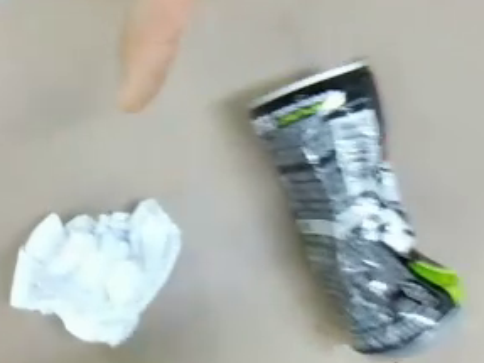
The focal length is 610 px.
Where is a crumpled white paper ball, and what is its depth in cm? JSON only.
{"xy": [96, 270], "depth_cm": 22.3}
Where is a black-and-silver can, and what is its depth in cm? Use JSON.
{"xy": [353, 210], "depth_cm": 21.7}
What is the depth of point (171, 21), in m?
0.162
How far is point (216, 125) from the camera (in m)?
0.248
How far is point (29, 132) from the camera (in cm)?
23.5
